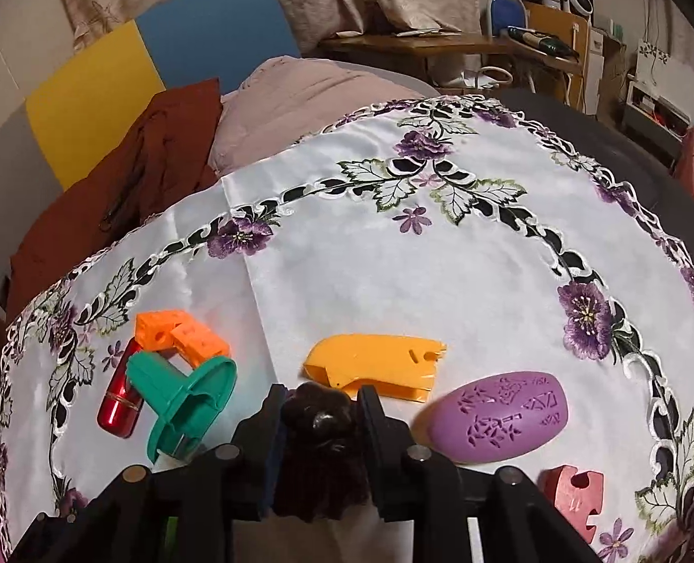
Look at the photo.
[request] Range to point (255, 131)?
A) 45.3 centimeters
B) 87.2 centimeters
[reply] A) 45.3 centimeters
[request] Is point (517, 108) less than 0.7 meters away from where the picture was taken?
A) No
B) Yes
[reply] B) Yes
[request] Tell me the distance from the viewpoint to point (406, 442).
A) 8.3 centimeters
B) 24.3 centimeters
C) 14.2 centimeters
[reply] A) 8.3 centimeters
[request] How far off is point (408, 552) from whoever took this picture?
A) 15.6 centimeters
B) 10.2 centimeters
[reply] B) 10.2 centimeters
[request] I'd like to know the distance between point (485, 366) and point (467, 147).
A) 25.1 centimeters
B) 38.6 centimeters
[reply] A) 25.1 centimeters
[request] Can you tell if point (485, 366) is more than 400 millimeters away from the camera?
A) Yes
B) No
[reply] B) No
